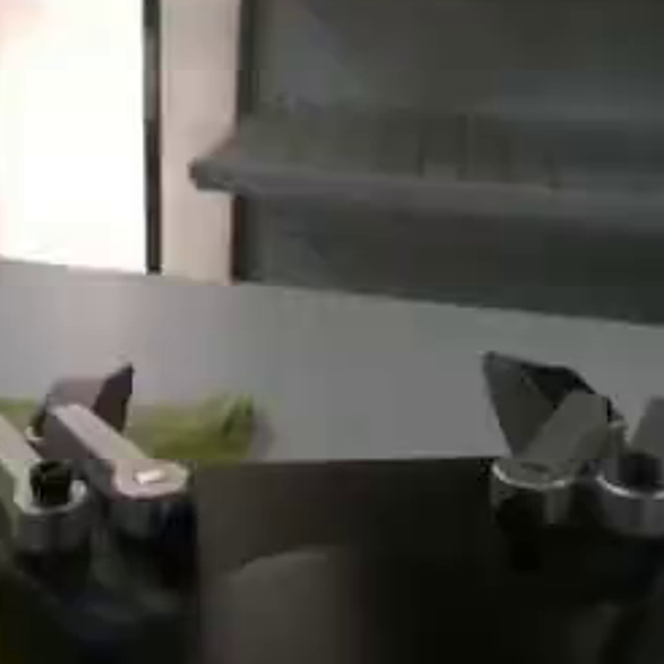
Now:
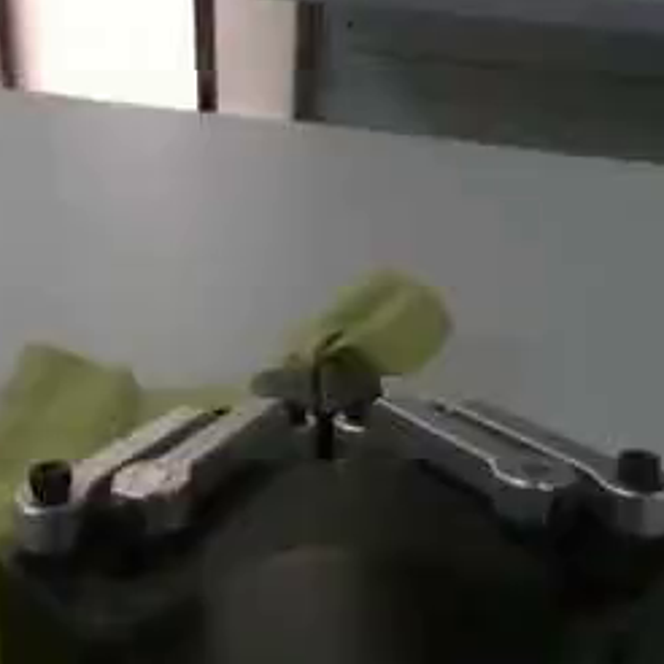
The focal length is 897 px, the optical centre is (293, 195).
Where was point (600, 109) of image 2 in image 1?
[490, 282]
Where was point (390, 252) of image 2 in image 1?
[269, 359]
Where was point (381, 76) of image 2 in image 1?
[305, 256]
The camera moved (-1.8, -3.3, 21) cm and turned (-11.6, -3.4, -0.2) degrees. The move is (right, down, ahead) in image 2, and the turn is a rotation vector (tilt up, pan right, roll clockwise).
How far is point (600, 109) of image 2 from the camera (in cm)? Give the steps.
Same point in image 1: (490, 282)
Lens distortion: small
Corrected for the turn = (490, 282) rotated by (11.6, 3.4, 0.2) degrees = (547, 100)
Parallax in x = 547 − 600 = -53 px
Pixels from centre = 547 − 293 = 254 px
Depth = (focal length × move right − pixels from centre × move ahead) ÷ parallax = (897 × (-1.8) − 254 × 21) ÷ (-53) = (-1614.6 − 5334) ÷ (-53) = -6948.6 ÷ (-53) = 131.1 cm
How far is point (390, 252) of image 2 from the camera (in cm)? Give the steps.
Same point in image 1: (269, 359)
Lens distortion: small
Corrected for the turn = (269, 359) rotated by (11.6, 3.4, 0.2) degrees = (322, 176)
Parallax in y = 176 − 252 = -76 px
Pixels from centre = 176 − 195 = -19 px
Depth = (focal length × move down − pixels from centre × move ahead) ÷ parallax = (897 × (-3.3) − (-19) × 21) ÷ (-76) = (-2960.1 − (-399)) ÷ (-76) = -2561.1 ÷ (-76) = 33.7 cm
